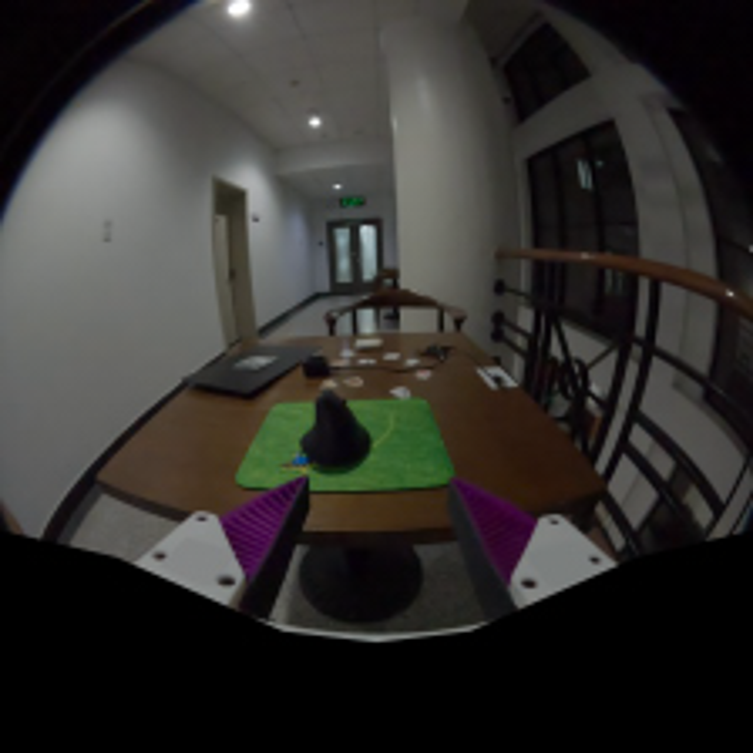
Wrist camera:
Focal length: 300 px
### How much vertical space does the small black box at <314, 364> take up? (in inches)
1.3 inches.

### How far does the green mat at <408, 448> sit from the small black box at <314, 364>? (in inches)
11.8 inches.

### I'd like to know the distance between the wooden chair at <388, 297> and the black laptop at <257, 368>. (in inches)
38.7 inches.

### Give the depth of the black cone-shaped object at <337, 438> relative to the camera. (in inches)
13.1 inches.

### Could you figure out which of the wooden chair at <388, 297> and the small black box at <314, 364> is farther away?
The wooden chair.

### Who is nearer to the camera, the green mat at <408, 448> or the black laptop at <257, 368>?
The green mat.

